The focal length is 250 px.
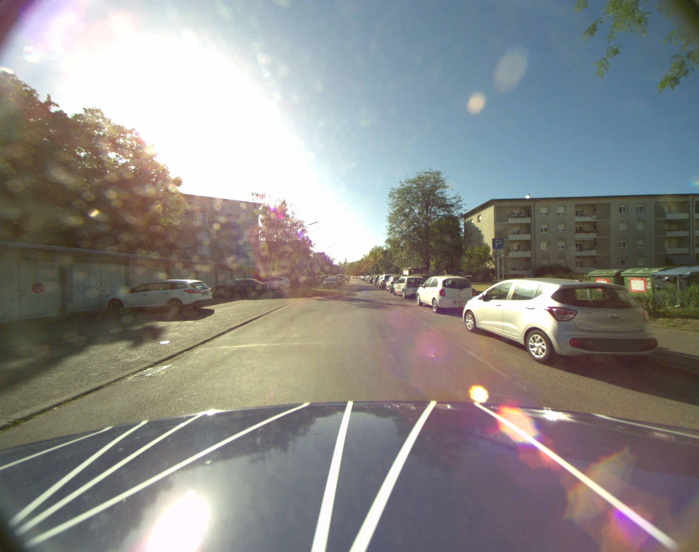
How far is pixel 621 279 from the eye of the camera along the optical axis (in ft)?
35.2

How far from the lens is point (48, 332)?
7.78 metres

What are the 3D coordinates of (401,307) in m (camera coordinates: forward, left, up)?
(12.72, -2.63, -1.47)

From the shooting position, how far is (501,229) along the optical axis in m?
39.5

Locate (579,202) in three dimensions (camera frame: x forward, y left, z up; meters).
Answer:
(38.91, -36.30, 12.10)

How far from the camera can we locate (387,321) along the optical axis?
898 cm

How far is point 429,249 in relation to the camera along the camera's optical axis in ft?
120

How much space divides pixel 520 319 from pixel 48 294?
16.1 meters

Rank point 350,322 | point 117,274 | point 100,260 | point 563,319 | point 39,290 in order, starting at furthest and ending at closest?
point 117,274
point 100,260
point 39,290
point 350,322
point 563,319

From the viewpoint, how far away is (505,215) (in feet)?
129

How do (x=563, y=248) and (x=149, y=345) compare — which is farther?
(x=563, y=248)

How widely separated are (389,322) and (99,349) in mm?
7989

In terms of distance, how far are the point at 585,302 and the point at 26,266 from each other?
55.0 feet

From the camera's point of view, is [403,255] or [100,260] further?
[403,255]

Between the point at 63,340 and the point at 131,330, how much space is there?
4.95 feet

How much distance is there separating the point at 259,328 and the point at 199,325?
98.1 inches

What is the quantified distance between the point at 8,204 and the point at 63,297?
1448cm

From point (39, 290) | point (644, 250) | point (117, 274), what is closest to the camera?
point (39, 290)

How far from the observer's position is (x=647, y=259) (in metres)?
38.9

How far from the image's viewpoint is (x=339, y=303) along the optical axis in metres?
14.9

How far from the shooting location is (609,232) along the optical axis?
128ft

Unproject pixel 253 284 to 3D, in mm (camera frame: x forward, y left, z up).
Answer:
(19320, 7657, -451)
